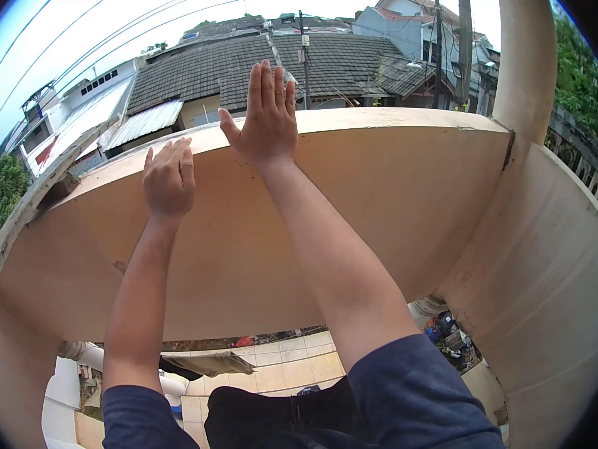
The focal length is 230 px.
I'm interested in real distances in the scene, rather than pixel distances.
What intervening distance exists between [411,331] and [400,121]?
0.408m

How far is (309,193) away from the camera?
0.292 m

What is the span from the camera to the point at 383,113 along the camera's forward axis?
1.497 ft

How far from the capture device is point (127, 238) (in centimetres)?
46.1

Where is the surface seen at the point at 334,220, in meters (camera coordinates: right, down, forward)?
(0.041, -0.004, 0.269)

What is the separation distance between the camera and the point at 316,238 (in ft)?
0.862

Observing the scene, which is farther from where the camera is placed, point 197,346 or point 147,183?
point 197,346

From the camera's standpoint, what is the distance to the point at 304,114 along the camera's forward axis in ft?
1.506

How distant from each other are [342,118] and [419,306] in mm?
1326

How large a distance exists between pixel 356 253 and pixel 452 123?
455 millimetres

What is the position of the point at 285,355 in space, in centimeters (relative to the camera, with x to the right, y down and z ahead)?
(-18.0, 202.5, 312.9)

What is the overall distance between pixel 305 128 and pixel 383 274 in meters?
0.288

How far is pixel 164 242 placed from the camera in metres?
0.305

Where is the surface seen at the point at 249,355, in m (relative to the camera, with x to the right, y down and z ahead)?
(-0.790, 2.157, 3.263)

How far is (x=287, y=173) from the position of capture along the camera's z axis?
311 mm

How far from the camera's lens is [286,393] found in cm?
236.1

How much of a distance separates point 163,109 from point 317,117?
1251.3 cm

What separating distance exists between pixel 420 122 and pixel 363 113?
0.133 metres

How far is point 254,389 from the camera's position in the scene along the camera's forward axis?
2.781 m
